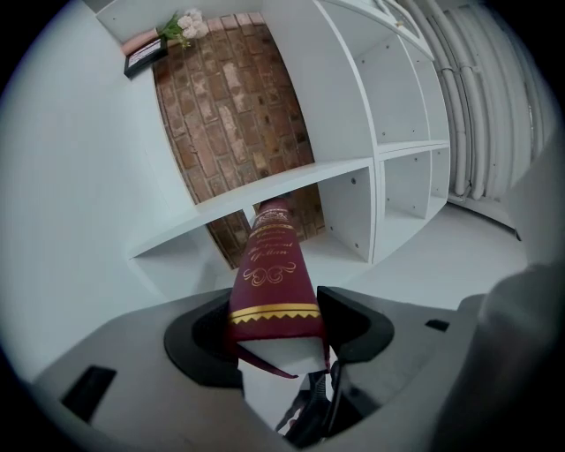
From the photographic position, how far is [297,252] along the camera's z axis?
9.6 centimetres

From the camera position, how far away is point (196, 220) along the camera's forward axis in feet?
0.57

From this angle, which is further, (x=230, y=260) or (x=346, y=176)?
(x=230, y=260)

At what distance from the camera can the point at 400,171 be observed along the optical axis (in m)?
0.39

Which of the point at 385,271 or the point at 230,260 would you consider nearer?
the point at 385,271

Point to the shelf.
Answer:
(265, 188)

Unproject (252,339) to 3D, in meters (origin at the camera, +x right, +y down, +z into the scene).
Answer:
(-0.013, 0.050, 0.047)

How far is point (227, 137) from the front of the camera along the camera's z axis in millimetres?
376

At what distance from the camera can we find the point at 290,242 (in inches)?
3.95

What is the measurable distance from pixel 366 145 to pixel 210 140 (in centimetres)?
44.5

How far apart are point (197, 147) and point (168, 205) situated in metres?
0.21

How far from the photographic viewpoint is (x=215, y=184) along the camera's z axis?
0.42m

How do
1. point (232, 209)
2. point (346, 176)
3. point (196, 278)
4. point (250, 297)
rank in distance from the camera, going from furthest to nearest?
point (196, 278) → point (346, 176) → point (232, 209) → point (250, 297)

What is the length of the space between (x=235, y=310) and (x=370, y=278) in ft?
1.19

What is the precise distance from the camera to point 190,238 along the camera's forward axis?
0.38m

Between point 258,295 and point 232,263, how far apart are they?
548mm

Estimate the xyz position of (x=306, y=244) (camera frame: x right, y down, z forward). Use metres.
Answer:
(0.091, 0.067, 0.476)

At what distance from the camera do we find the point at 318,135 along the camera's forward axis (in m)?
0.34
